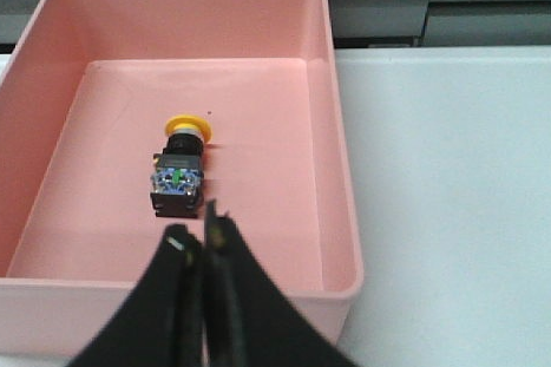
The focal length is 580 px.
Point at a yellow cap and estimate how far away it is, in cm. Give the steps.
Pixel: (183, 120)
Endpoints: (167, 122), (210, 130)
Size in the image = √((210 - 167)² + (130 - 122)²) = 44 px
Actual size ≈ 3.6 cm
Distance from the camera = focal length × actual size / size in the image = 580 × 3.6 / 44 = 47.5 cm
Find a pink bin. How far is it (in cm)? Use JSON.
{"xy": [35, 237], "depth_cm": 43.8}
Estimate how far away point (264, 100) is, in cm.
52.5
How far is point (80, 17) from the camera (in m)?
0.555
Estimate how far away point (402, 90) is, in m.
0.522
